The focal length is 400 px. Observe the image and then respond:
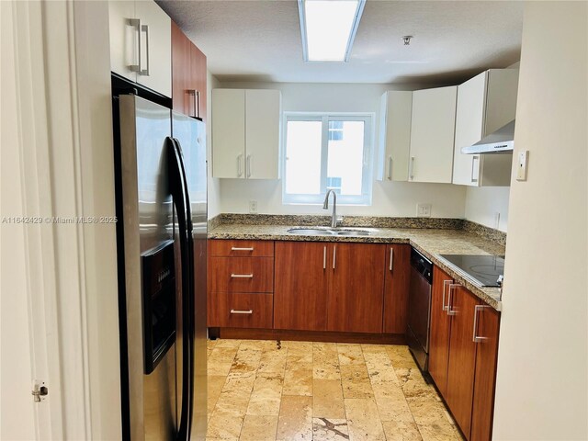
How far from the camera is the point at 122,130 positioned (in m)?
0.88

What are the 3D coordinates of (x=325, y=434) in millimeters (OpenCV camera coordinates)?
(165, 1114, 2062)

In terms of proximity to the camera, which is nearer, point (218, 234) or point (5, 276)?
point (5, 276)

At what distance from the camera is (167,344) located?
3.67 ft

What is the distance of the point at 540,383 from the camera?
1218 mm

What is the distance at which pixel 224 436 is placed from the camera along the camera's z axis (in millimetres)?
2033

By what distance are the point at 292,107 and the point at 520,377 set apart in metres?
2.93

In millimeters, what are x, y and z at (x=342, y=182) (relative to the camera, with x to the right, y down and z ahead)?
(464, -367, 3801)

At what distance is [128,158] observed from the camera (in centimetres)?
89

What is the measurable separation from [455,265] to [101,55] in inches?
75.9

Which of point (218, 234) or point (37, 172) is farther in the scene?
point (218, 234)

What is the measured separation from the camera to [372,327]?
3.15 meters

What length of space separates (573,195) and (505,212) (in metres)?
1.94

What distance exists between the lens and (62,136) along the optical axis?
680 millimetres

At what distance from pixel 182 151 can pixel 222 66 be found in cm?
218

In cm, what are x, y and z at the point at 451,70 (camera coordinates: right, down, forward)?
(123, -117, 307)

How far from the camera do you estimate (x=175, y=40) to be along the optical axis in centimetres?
197

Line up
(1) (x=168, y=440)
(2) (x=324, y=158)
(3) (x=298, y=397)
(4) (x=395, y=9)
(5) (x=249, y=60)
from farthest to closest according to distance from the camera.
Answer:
(2) (x=324, y=158) → (5) (x=249, y=60) → (3) (x=298, y=397) → (4) (x=395, y=9) → (1) (x=168, y=440)

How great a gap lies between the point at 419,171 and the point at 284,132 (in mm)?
1290

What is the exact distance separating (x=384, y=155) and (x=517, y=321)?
7.24ft

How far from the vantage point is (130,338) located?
0.95 meters

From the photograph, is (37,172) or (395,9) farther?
(395,9)

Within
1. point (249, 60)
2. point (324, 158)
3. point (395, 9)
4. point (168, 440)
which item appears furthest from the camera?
point (324, 158)
